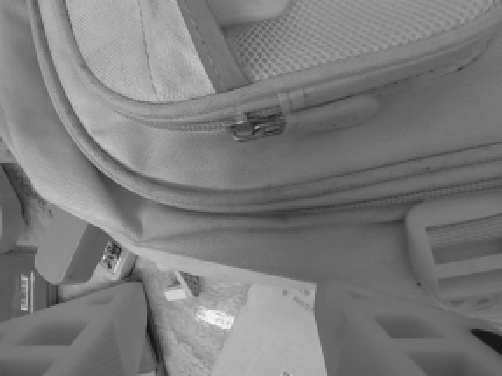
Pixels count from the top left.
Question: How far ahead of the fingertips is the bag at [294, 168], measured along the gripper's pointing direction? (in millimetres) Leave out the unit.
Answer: 29

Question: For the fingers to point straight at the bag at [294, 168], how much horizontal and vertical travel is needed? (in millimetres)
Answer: right 21 and up 25

